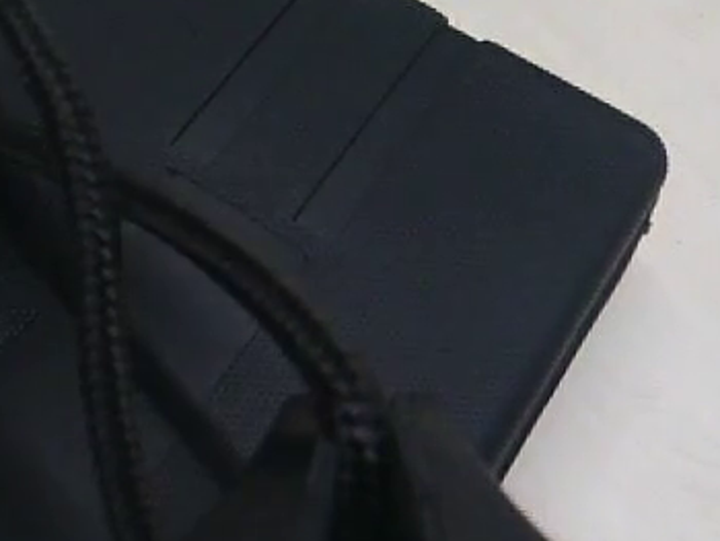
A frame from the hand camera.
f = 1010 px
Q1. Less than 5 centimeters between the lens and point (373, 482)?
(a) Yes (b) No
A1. b

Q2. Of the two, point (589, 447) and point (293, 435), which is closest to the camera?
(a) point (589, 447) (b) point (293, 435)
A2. b

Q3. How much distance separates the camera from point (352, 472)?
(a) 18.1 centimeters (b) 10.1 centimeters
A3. b

